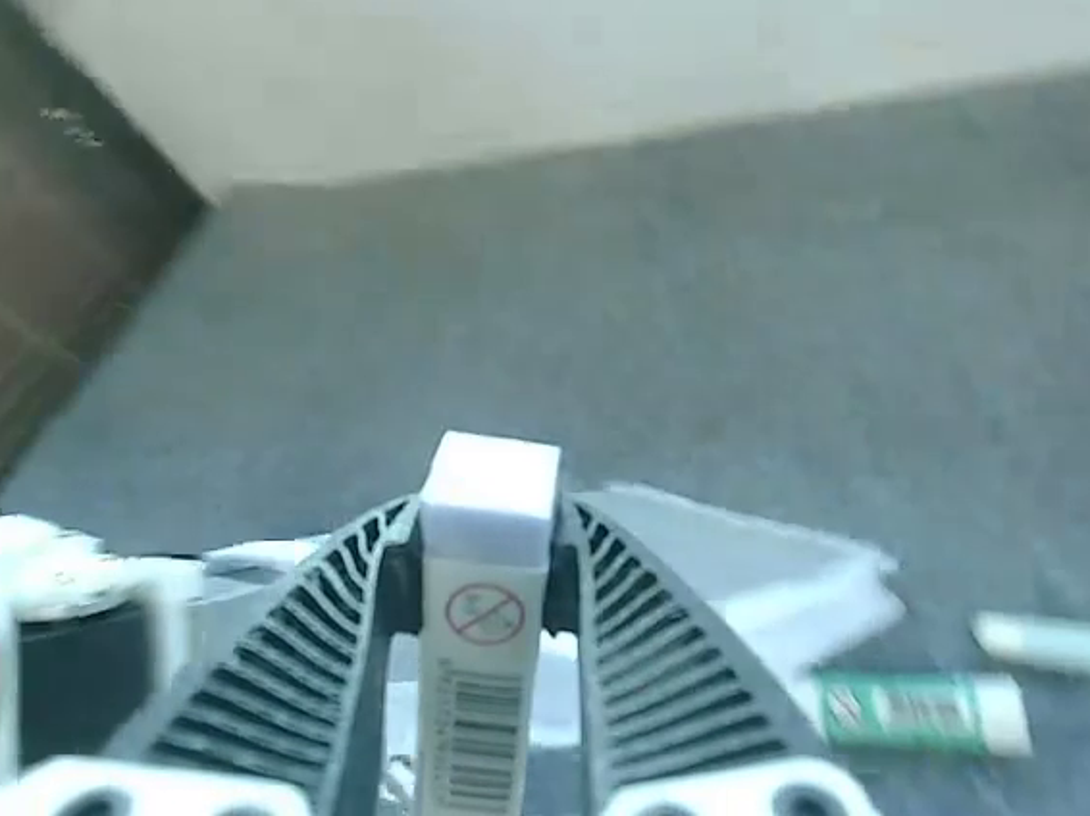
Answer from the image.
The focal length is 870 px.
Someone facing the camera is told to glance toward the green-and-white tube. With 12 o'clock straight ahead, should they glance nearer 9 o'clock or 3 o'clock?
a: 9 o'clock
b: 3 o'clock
a

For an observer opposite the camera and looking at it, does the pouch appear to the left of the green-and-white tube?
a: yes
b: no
b

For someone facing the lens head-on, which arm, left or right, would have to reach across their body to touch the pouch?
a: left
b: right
b

